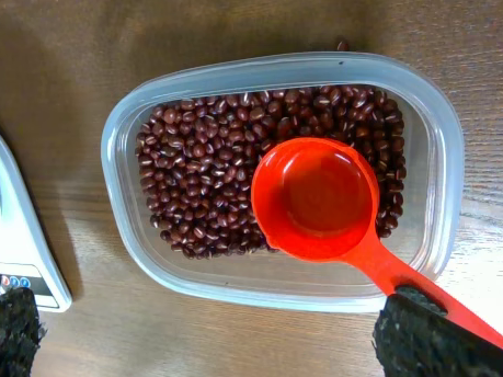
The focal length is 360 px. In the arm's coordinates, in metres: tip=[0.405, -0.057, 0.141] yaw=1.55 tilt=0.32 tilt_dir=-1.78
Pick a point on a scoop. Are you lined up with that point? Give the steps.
Scoop: pixel (315, 191)
Spot straight below the gripper: (273, 182)
Error right in the picture ≈ 0.020 m
Error up in the picture ≈ -0.004 m
Picture right, in the arm's axes = (cos(yaw), sin(yaw)) = (cos(1.55), sin(1.55)) = (0.021, 1.000)
Picture up, in the arm's axes = (-sin(yaw), cos(yaw)) = (-1.000, 0.021)
Move = error right × picture right + error up × picture up = 0.020 × (0.021, 1.000) + (-0.004) × (-1.000, 0.021) = (0.004, 0.020) m
New position = tip + move = (0.405, -0.057) + (0.004, 0.020) = (0.409, -0.037) m
Length of the move = √(0.004² + 0.020²) = 0.02040 m
Lined up (within 0.02 m)? 0.02040 ≥ 0.02, so no
